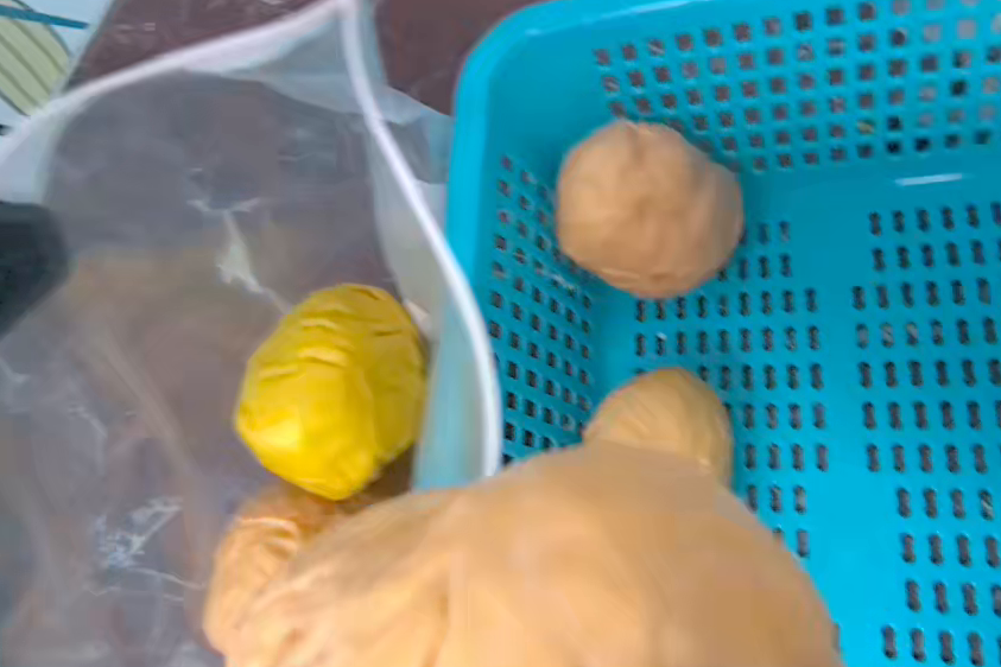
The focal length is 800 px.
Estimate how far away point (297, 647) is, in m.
0.069
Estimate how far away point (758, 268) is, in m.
0.350
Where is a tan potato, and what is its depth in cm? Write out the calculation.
Location: (647, 199)
Edges: (565, 160), (728, 260)
Span in the image = √((728 − 565)² + (260 − 160)²) = 191 px
Actual span ≈ 7.6 cm
Depth = focal length × actual span / span in the image = 800 × 7.6 / 191 = 31.8 cm
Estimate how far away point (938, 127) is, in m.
0.316
